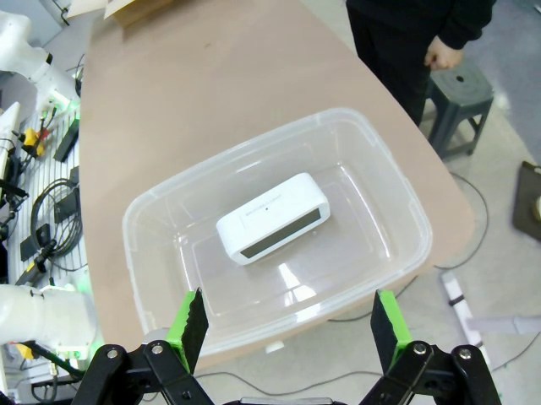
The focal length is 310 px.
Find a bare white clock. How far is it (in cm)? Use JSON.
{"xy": [272, 218], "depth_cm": 35.2}
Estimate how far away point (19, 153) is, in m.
0.88
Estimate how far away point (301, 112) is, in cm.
48.4
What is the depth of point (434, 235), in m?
0.37
